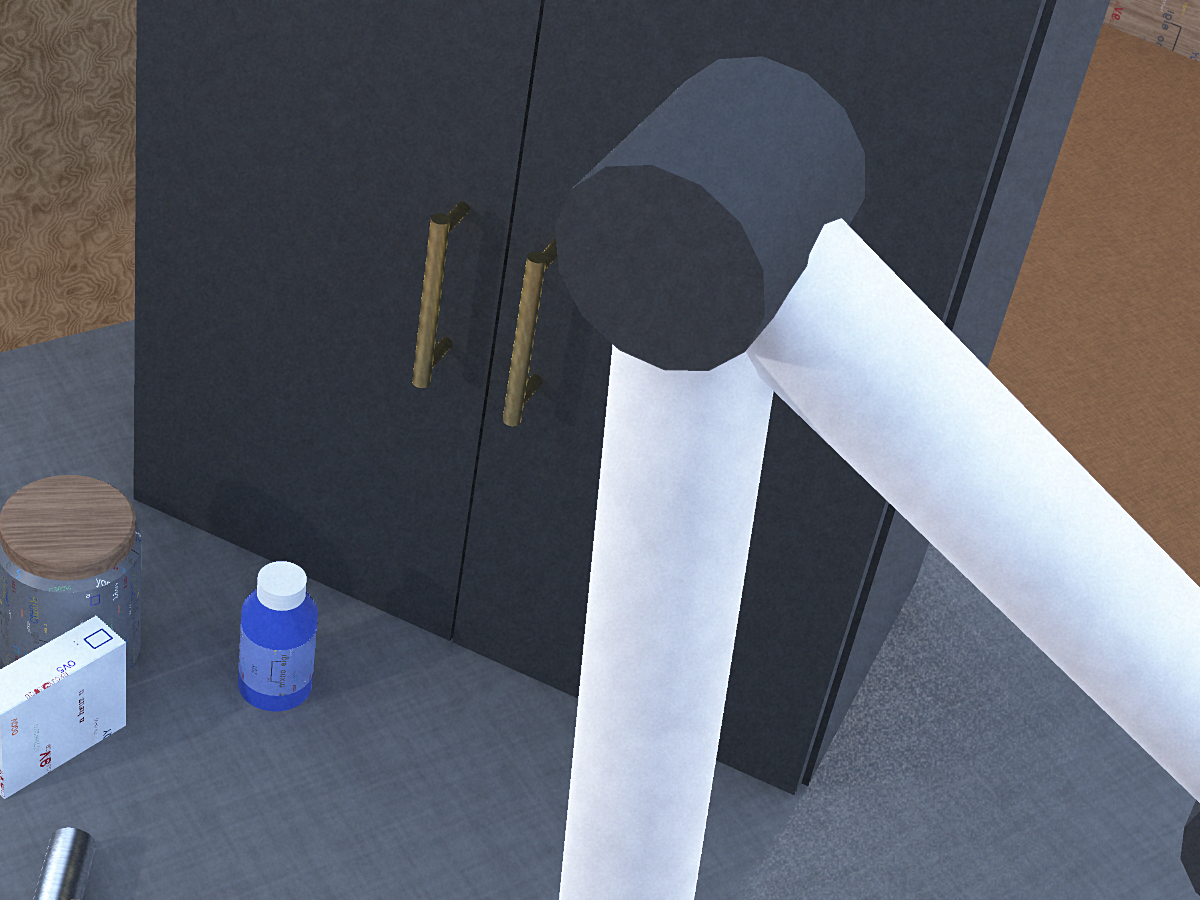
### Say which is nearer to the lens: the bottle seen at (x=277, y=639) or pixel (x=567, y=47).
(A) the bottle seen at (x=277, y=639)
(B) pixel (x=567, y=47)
B

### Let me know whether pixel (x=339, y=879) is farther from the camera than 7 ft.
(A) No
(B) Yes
A

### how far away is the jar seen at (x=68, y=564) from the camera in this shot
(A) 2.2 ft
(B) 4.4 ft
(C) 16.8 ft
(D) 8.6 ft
B

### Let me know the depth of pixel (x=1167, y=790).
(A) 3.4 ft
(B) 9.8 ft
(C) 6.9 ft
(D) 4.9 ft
D

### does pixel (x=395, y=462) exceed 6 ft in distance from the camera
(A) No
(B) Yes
A

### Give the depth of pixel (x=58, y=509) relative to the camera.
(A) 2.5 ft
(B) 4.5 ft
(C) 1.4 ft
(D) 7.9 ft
B

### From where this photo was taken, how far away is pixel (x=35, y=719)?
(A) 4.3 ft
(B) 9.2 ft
A

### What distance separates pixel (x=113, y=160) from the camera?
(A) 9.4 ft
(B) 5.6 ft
B

